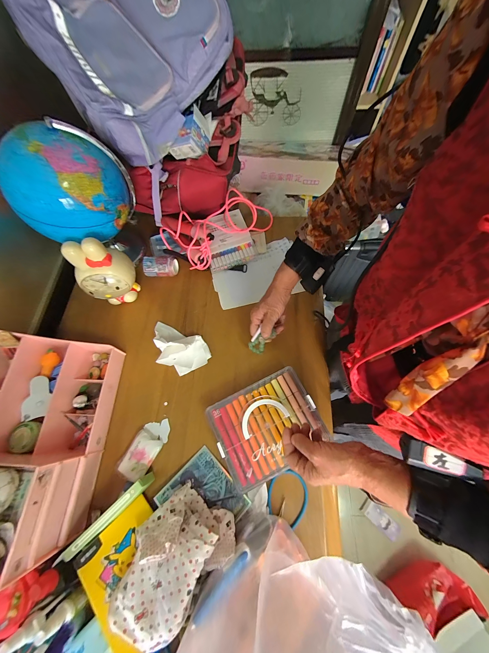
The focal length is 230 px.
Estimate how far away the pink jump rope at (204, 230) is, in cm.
64.2
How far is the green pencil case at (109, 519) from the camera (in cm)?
41.6
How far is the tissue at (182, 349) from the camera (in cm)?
53.9
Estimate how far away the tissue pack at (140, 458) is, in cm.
48.1
